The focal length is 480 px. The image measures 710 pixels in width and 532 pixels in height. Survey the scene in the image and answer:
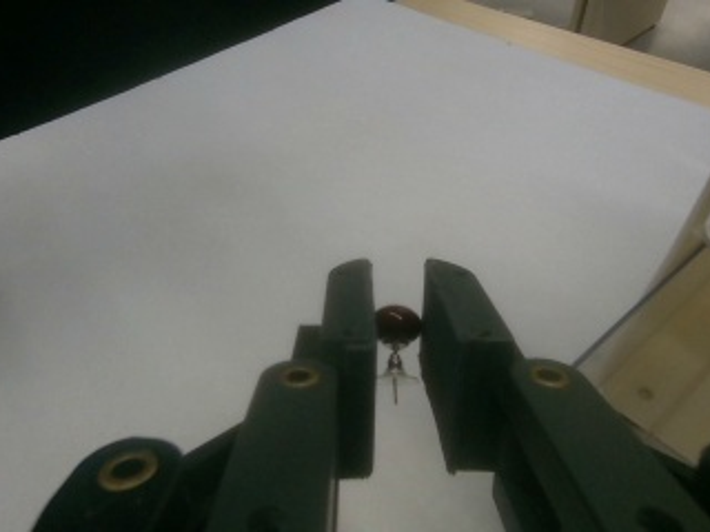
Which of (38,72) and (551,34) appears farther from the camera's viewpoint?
(38,72)

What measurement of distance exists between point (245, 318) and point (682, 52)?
2.221 metres

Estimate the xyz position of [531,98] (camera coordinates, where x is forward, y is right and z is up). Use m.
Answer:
(0.364, 0.133, 0.127)

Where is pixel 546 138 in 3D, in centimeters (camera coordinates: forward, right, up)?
(32.9, 13.1, 8.7)

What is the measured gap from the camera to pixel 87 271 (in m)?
0.278

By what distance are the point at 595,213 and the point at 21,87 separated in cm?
55.6

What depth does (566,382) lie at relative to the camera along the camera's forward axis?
68mm

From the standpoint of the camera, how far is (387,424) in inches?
8.04

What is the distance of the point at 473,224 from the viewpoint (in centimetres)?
27.9

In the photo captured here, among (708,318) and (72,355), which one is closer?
(708,318)

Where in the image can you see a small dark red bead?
(398, 322)

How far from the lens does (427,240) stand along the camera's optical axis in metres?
0.274

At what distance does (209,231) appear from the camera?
11.52 inches

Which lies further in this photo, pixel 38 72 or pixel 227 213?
pixel 38 72

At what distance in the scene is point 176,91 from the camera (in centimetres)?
40.9

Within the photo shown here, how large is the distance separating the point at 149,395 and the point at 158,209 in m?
0.135

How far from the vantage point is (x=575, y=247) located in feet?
0.859

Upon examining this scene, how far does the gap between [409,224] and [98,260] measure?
0.184m
